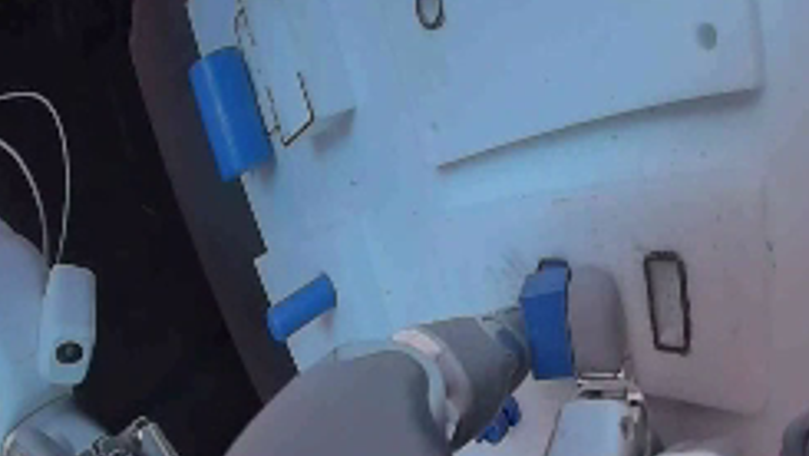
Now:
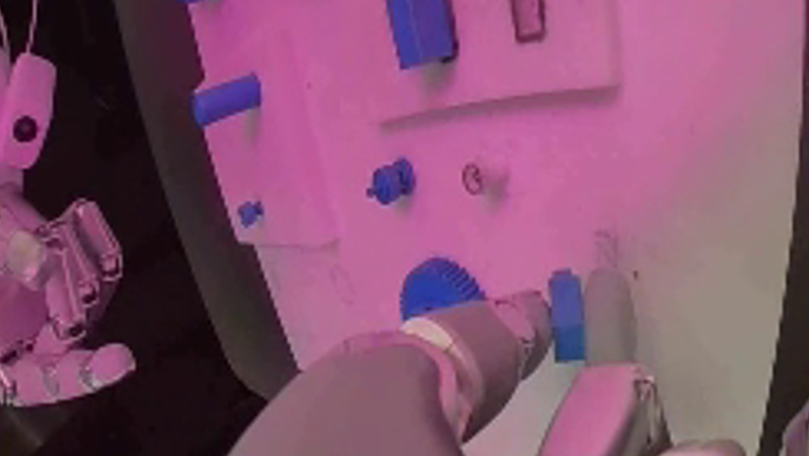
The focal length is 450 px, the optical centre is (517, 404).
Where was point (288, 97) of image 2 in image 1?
[366, 299]
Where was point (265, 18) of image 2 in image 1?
[332, 215]
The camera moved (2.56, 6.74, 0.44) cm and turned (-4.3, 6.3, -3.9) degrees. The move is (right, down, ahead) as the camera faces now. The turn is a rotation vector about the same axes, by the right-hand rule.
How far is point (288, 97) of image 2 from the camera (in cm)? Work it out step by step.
Same point in image 1: (366, 299)
Lens distortion: too large to triangulate
Depth by eye: about 19.5 cm
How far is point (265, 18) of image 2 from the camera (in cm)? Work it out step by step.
Same point in image 1: (332, 215)
Lens distortion: too large to triangulate
Depth by eye: about 18.1 cm
